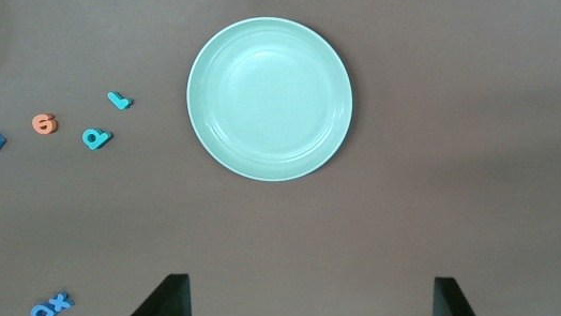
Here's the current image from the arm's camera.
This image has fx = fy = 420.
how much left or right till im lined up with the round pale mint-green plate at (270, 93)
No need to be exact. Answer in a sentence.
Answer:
Laterally, the round pale mint-green plate at (270, 93) lies away from the gripper tips by 8 centimeters to the left.
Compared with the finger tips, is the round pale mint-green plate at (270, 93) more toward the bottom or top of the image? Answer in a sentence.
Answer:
The round pale mint-green plate at (270, 93) is nearer the top of the image than the finger tips.
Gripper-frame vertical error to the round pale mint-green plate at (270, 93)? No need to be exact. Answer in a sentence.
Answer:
In gripper coordinates, the vertical correction needed to align with the round pale mint-green plate at (270, 93) is 7 centimeters up.
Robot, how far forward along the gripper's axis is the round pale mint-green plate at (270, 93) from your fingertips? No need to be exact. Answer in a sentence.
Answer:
Projected onto the approach axis, the distance from the fingertips to the round pale mint-green plate at (270, 93) comes to 36 centimeters.
